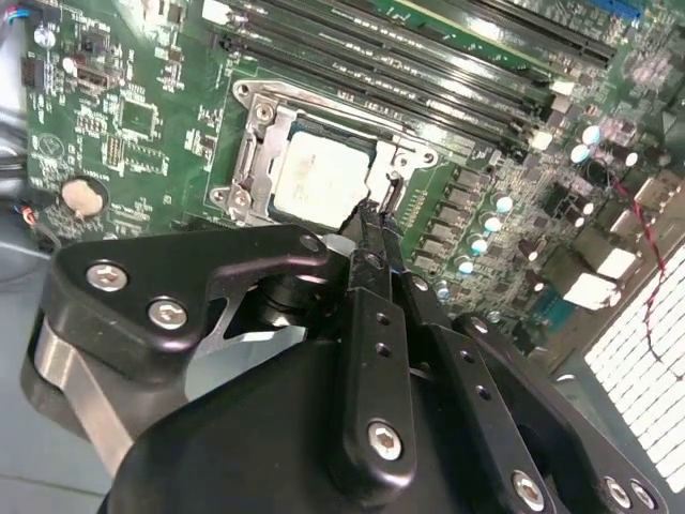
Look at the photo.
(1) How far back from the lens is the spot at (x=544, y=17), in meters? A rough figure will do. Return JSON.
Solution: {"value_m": 0.17}
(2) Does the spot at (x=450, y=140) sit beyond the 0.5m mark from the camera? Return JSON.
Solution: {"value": false}
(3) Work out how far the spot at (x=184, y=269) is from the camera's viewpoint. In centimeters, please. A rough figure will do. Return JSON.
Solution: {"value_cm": 8}
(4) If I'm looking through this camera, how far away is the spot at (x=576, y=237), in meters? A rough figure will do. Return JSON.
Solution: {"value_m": 0.23}
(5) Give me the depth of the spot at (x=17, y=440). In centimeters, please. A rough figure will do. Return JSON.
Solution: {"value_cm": 15}
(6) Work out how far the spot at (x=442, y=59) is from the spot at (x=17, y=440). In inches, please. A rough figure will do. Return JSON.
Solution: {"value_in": 9}
